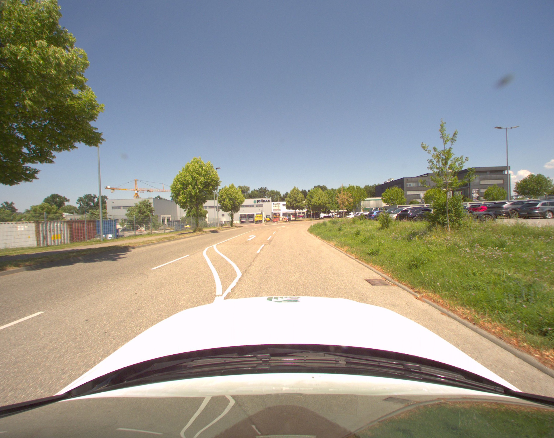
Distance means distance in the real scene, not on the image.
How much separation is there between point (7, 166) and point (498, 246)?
1584 centimetres

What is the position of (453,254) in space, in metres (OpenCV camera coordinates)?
(5.23, 1.10, 6.29)

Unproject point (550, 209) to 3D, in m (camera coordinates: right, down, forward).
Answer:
(21.82, -0.62, 16.77)

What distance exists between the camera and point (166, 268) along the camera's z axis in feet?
21.2

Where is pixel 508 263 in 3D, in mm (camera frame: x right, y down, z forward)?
(5382, 1075, 4903)

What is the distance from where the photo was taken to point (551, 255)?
4832 mm

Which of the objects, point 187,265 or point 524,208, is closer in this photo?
point 187,265

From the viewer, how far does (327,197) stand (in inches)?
2506

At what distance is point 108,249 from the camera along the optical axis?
9.79 meters

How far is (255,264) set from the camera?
23.0 ft

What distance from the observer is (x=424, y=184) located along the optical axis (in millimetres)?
8529

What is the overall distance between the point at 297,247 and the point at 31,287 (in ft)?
29.0

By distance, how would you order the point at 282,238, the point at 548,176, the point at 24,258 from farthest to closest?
the point at 548,176 > the point at 282,238 > the point at 24,258

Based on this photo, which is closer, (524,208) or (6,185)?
(6,185)

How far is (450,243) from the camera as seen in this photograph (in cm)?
705

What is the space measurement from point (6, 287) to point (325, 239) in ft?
42.5

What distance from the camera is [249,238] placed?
53.3 feet

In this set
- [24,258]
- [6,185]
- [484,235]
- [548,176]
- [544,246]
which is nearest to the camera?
[544,246]

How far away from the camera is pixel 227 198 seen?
35.4 metres

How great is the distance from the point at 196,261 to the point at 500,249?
9.25 m

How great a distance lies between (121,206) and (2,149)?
89.9 metres

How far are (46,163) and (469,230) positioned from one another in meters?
16.0
